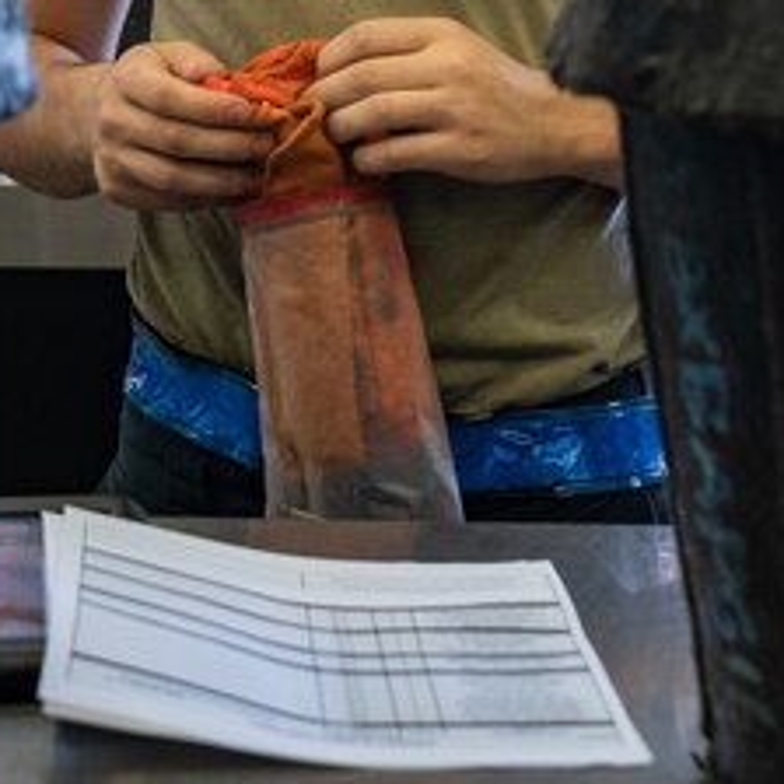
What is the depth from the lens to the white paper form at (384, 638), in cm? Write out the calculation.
Opposite edges: (37, 684), (650, 750)
True span parallel to the image plane ≈ 21.5 cm
Apparent span = sqrt((650 - 37)^2 + (750 - 684)^2) = 617 px
Focal length ≈ 2590 px
Depth = focal length * true span / apparent span = 2590 * 21.5 / 617 = 90.3 cm
